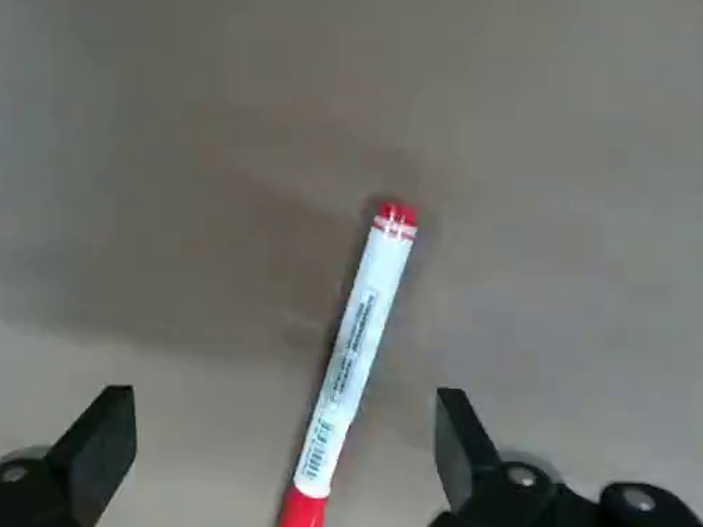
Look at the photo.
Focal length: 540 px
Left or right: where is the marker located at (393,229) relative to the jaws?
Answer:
right
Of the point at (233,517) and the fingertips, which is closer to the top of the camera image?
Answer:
the fingertips
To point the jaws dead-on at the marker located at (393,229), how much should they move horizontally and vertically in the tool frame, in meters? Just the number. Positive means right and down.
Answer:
[0.032, -0.046]
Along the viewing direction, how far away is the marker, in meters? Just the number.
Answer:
0.172
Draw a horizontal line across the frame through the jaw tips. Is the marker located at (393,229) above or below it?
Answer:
above
